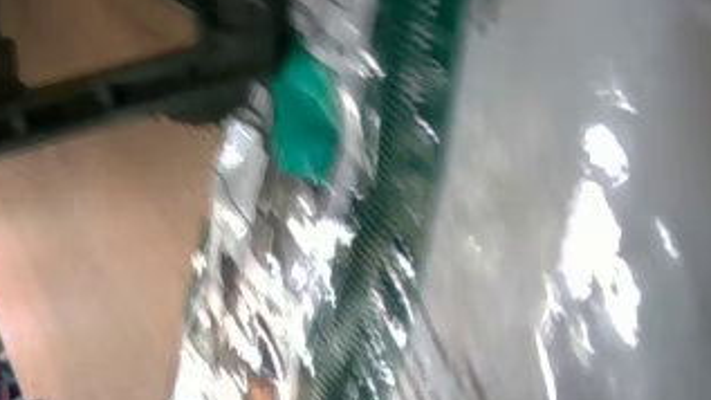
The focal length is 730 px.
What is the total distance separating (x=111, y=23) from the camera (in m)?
0.225

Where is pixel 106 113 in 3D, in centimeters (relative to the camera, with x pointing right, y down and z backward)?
(-4.5, -1.6, -13.3)

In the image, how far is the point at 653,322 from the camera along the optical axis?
8.4 cm

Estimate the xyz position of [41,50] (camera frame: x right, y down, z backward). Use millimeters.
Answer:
(-130, -62, -305)

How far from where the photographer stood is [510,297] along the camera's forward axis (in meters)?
0.102

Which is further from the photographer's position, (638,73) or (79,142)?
(79,142)

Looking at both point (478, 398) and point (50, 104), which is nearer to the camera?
point (478, 398)

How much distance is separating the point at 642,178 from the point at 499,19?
0.029 m

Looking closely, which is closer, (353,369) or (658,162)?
(658,162)

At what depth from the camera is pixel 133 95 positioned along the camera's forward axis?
132mm

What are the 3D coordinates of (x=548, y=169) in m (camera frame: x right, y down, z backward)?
(0.025, -0.004, -0.094)

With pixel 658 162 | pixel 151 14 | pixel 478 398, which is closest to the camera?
pixel 658 162

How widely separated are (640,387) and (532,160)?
0.103 feet

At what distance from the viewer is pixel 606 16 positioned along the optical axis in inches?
3.32

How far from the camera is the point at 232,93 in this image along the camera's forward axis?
139mm

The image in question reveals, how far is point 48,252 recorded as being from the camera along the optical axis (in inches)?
14.44

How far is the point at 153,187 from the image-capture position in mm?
220

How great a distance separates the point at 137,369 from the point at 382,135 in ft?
0.613

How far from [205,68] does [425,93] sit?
0.144ft

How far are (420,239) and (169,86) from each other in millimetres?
54

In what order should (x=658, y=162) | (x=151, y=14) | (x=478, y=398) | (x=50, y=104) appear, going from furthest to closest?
(x=151, y=14) → (x=50, y=104) → (x=478, y=398) → (x=658, y=162)

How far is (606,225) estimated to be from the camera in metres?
0.088
